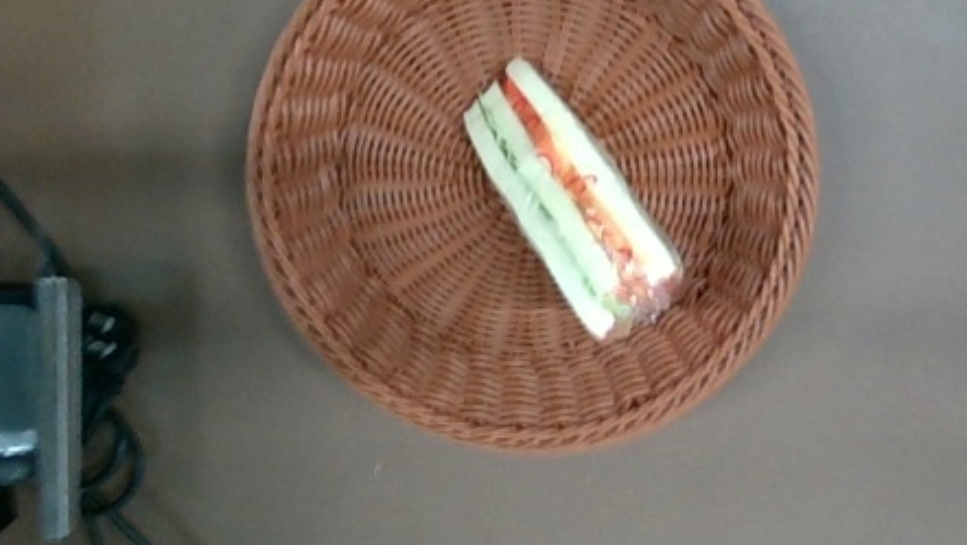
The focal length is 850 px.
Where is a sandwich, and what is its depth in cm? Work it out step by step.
Location: (569, 198)
Endpoints: (524, 230), (613, 167)
Apparent size = √((613 - 524)² + (230 - 167)²) = 109 px
Actual size ≈ 5.2 cm
Distance from the camera = focal length · actual size / apparent size = 850 · 5.2 / 109 = 40.6 cm
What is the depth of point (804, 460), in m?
0.525
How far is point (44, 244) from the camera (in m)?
0.504
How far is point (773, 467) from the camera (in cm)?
52.7
